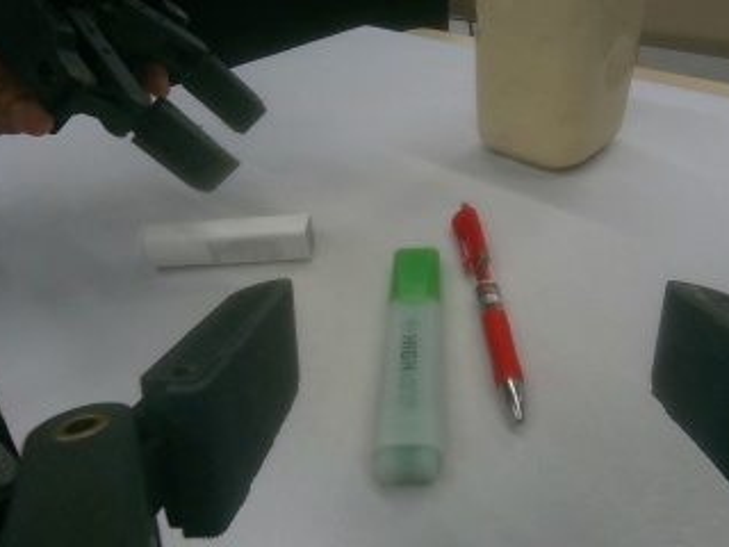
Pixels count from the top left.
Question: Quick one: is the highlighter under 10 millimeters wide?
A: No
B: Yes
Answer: A

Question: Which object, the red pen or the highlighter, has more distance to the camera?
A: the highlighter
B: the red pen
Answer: B

